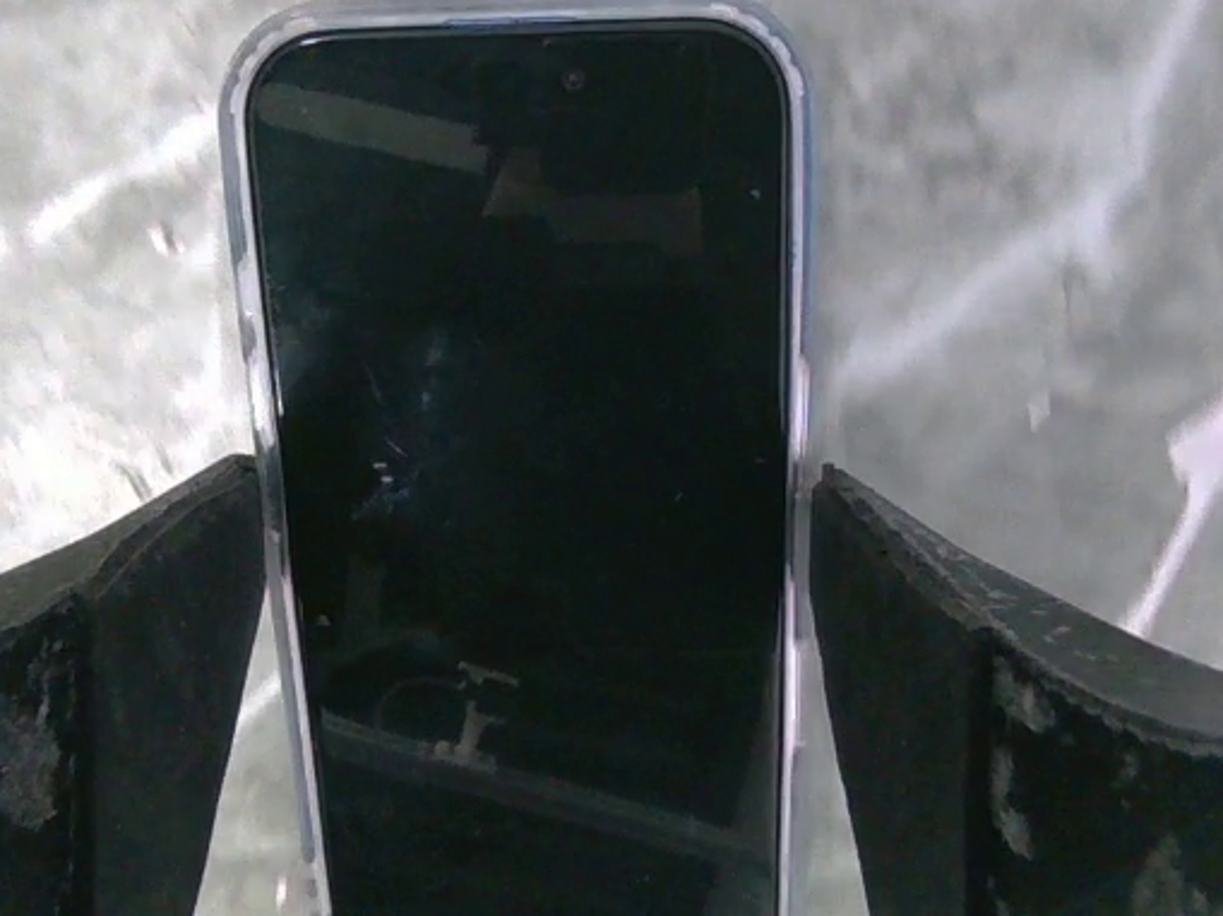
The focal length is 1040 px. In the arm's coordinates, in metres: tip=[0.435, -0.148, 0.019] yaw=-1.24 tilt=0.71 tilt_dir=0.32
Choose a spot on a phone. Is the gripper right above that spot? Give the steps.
Phone: at (527, 330)
Going straight down, the gripper lands at: (543, 481)
Offset right in the image ≈ -0.002 m
Offset up in the image ≈ 0.022 m
Image right, in the arm's axes = (cos(yaw), sin(yaw)) = (cos(-1.24), sin(-1.24)) = (0.325, -0.946)
Image up, in the arm's axes = (-sin(yaw), cos(yaw)) = (0.946, 0.325)
Move = offset right * image right + offset up * image up = -0.002 * (0.325, -0.946) + 0.022 * (0.946, 0.325) = (0.020, 0.009) m
Target = tip + move = (0.435, -0.148) + (0.020, 0.009) = (0.455, -0.139) m
Distance to move = sqrt(0.020^2 + 0.009^2) = 0.022 m
Lined up (within 0.02 m)? 0.022 >= 0.02, so no
